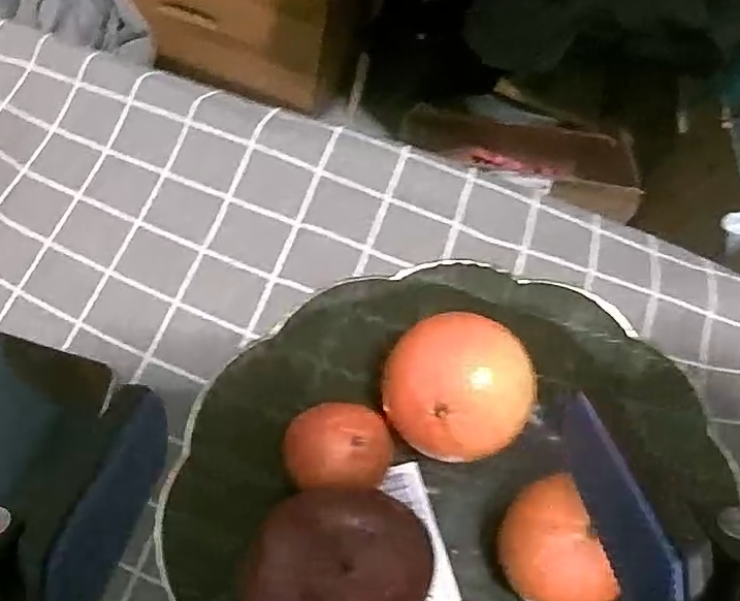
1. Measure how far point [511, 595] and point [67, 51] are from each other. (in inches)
15 in
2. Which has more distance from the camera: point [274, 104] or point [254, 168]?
point [274, 104]
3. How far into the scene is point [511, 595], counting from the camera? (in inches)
10 in
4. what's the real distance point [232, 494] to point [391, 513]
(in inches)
3 in
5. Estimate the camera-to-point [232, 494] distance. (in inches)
10 in
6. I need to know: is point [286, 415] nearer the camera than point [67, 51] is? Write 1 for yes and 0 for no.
1
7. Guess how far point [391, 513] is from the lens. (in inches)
9 in
